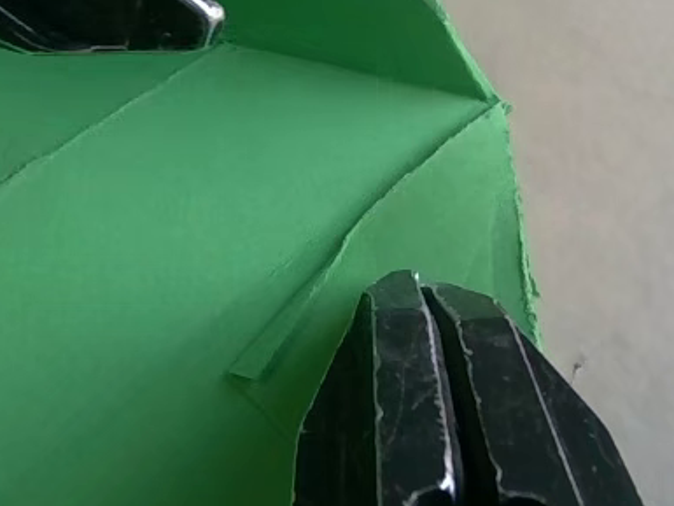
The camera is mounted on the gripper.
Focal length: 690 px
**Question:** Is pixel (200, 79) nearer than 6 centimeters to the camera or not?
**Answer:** no

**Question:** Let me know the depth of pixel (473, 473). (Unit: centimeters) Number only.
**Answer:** 6.1

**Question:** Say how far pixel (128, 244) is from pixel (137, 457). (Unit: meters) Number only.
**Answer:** 0.034

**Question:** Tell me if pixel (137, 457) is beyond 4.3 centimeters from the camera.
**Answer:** yes

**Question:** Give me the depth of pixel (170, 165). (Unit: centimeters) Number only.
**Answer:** 11.7

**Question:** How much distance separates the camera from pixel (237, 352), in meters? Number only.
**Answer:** 0.100

